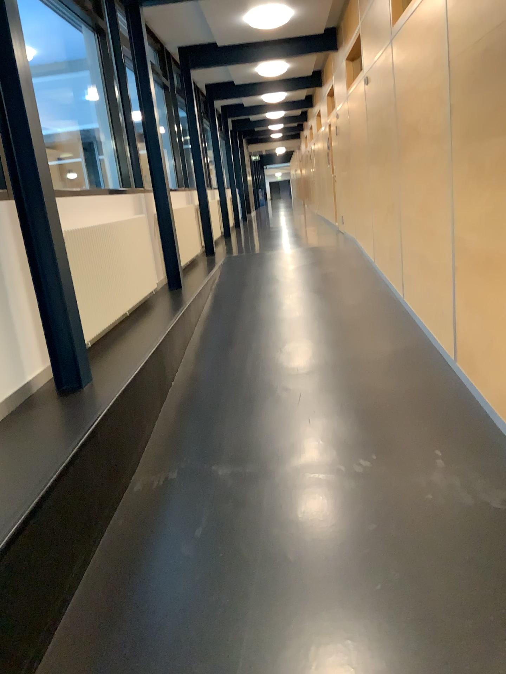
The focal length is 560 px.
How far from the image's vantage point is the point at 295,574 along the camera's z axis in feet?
7.03

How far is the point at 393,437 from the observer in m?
3.13

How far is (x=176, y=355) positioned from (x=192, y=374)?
0.19m

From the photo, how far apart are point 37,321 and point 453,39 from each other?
2817 mm

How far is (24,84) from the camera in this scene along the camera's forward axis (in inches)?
112

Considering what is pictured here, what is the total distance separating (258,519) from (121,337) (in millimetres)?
2084

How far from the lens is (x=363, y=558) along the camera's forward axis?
219cm

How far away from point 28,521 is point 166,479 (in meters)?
1.14

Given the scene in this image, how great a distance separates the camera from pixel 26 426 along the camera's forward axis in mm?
2635

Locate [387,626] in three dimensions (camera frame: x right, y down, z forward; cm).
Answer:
(45, 98, 185)

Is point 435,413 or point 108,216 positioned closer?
point 435,413

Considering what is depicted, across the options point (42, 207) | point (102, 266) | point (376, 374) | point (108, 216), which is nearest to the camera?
point (42, 207)

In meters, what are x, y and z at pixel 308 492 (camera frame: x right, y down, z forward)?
(0.27, 0.79, 2.70)

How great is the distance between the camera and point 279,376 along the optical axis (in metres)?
4.11

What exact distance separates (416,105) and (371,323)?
181cm

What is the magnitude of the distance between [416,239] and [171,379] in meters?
2.24

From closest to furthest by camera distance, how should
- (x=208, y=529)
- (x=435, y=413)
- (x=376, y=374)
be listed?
(x=208, y=529), (x=435, y=413), (x=376, y=374)

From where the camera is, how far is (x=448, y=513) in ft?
7.91

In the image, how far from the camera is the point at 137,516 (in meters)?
2.68

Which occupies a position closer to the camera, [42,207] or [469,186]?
[42,207]

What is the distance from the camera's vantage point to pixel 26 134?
286 cm

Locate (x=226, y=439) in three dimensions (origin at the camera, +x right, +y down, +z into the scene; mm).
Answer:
(-150, 657, 3340)

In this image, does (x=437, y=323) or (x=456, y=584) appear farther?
(x=437, y=323)
